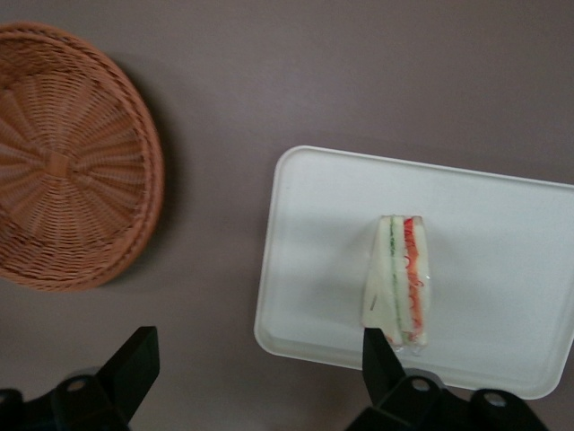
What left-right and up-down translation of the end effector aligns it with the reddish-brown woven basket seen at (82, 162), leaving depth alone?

Left: 23.5 cm, up: 7.9 cm.

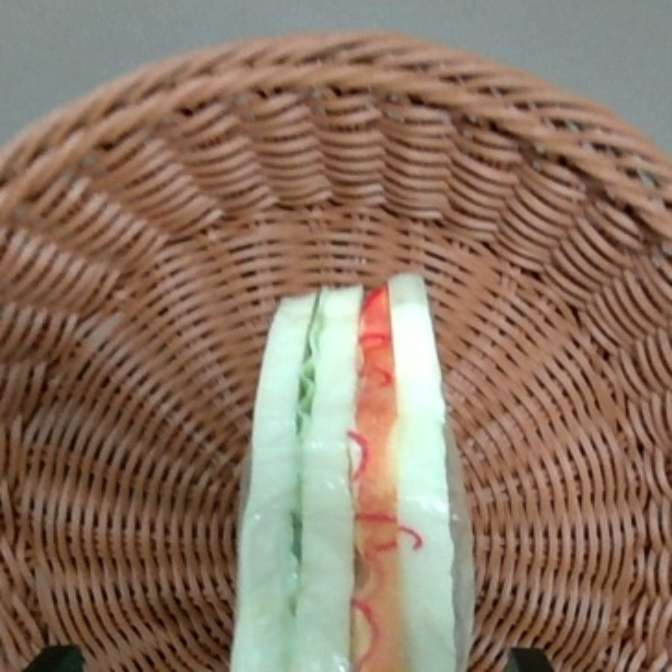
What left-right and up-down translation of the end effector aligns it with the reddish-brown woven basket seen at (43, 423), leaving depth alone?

Left: 9.4 cm, up: 4.0 cm.

